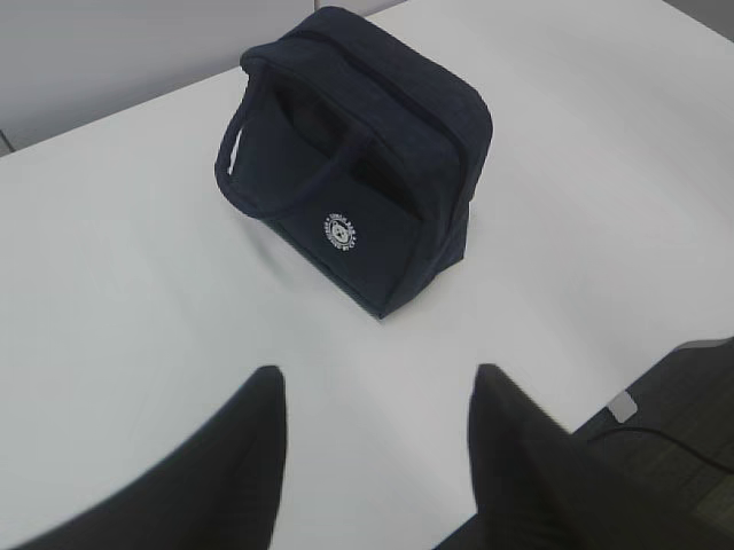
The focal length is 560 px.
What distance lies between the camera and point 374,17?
749 millimetres

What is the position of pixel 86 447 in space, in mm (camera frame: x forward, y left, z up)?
(434, 214, -145)

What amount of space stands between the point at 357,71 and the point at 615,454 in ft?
3.370

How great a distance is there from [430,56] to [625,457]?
2.926ft

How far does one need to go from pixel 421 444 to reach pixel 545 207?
0.276 m

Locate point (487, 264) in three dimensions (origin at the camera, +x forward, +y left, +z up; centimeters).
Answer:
(53.7, -11.5, -0.7)

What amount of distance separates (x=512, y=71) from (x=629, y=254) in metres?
0.279

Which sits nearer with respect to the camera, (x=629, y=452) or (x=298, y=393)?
(x=298, y=393)

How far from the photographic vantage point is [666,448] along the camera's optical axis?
1.146 metres

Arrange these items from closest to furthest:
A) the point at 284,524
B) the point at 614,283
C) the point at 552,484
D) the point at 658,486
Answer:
the point at 552,484
the point at 284,524
the point at 614,283
the point at 658,486

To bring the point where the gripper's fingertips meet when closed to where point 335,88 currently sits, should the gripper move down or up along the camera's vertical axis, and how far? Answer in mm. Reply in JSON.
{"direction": "up", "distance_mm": 153}

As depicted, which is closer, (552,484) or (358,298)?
(552,484)

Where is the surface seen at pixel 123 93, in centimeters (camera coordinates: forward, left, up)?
(66.2, 28.5, 19.0)

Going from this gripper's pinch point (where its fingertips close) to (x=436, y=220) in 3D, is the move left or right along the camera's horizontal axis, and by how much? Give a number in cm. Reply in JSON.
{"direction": "right", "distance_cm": 4.7}

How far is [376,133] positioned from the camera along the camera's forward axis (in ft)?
1.233

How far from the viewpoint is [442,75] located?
16.49 inches

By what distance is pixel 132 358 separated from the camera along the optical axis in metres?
0.475

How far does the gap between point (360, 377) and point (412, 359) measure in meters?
0.047

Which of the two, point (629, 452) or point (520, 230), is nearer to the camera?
point (520, 230)

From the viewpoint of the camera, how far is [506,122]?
644mm

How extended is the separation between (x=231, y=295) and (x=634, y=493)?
1.521ft

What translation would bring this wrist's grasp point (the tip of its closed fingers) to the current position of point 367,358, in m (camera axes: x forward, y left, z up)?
(0.361, 0.003, -0.051)

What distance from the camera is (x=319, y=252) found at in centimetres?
49.4

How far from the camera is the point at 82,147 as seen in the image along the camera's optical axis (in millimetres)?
604

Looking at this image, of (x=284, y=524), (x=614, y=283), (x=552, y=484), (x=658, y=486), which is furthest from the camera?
(x=658, y=486)

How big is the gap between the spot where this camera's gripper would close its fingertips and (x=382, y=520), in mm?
331

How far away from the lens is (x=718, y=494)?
110.0cm
